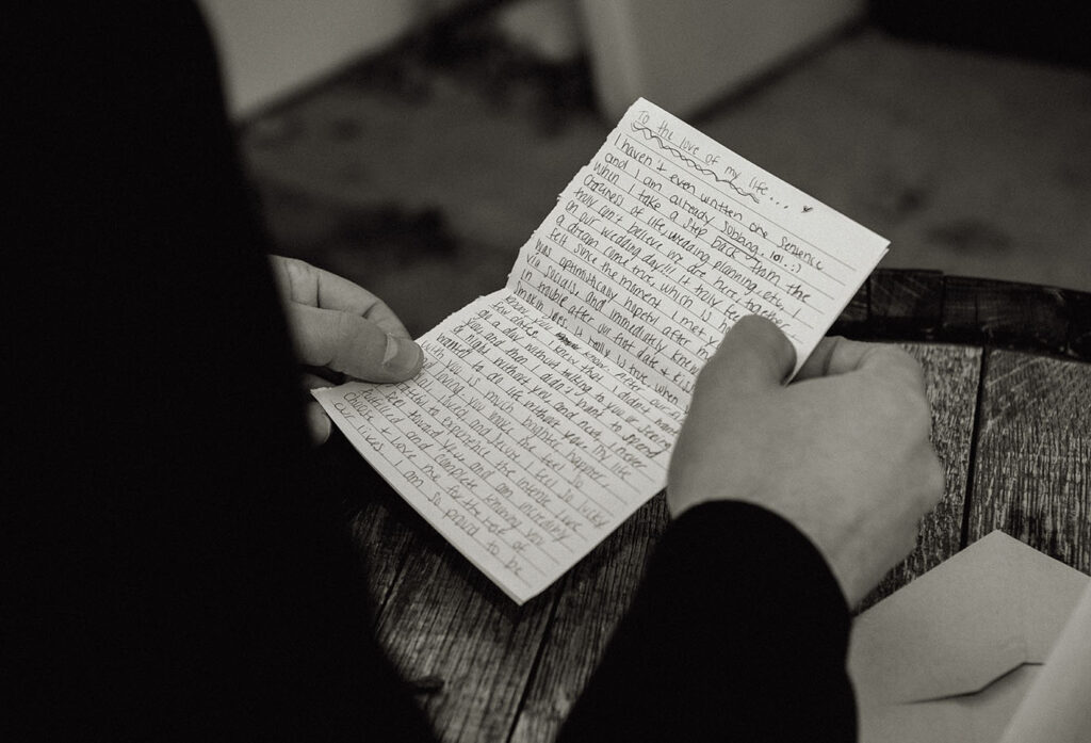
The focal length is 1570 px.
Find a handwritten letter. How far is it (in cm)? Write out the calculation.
Position in the image: (598, 349)
Opposite edges: (419, 510), (781, 182)
Size in pixels = √((781 − 419)² + (510 − 182)²) = 488 px
Real size ≈ 16.0 cm
Depth = focal length × real size / size in pixels = 1570 × 16.0 / 488 = 51.5 cm
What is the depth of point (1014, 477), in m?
0.52
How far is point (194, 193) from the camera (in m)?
0.30
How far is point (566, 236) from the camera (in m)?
0.54
